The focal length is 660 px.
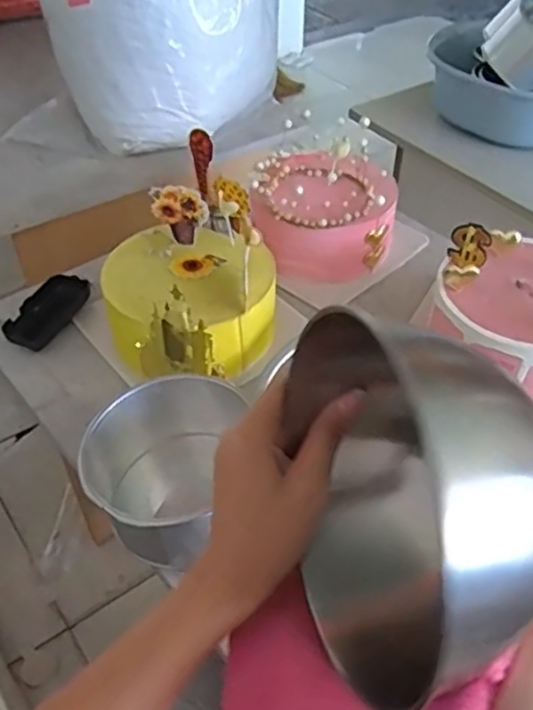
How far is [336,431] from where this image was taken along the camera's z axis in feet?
1.10

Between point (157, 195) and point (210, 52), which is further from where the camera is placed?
point (210, 52)

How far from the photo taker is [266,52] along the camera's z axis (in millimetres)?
1040

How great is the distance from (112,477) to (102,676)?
273 mm

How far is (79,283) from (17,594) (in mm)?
532

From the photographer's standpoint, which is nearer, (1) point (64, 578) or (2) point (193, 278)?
(2) point (193, 278)

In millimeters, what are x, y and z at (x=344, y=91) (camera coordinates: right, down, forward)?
(267, -898, 2261)

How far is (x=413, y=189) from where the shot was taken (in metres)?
1.32

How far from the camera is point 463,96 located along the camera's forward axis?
3.753 feet

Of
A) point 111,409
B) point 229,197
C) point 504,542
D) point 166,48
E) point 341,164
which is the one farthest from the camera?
point 166,48

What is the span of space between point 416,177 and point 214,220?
0.72 m

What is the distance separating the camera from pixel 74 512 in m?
1.10

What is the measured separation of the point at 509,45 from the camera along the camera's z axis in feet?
3.44

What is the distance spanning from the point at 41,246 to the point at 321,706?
82.4cm

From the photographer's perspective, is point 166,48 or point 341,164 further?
point 166,48

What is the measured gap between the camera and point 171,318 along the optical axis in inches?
24.14

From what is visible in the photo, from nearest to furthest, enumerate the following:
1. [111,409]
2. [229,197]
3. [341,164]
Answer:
[111,409] → [229,197] → [341,164]

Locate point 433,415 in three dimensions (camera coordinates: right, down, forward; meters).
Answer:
(0.067, 0.024, 0.260)

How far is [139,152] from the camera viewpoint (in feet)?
3.33

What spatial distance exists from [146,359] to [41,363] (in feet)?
0.44

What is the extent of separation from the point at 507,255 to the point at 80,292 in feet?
1.55

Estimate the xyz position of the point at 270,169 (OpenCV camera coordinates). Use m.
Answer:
(0.005, -0.221, 0.790)

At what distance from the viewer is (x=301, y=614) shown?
1.033 feet
